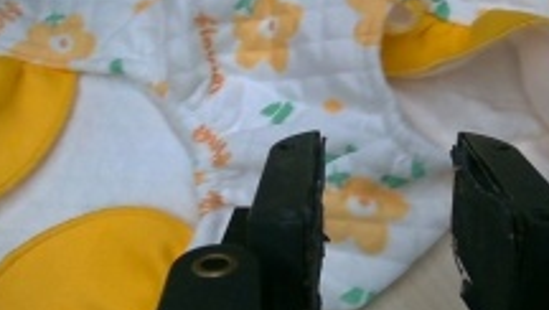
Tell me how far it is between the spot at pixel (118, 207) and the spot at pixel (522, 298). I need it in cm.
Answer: 15.7 cm
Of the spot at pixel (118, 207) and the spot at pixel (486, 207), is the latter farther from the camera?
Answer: no
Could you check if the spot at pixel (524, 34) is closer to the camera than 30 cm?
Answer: yes
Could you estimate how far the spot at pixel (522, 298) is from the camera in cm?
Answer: 7.0 cm
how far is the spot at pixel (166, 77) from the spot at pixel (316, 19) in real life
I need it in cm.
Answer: 6.0 cm
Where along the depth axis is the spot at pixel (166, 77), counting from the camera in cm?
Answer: 20.4 cm
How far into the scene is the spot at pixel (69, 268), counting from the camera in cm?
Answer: 19.1 cm
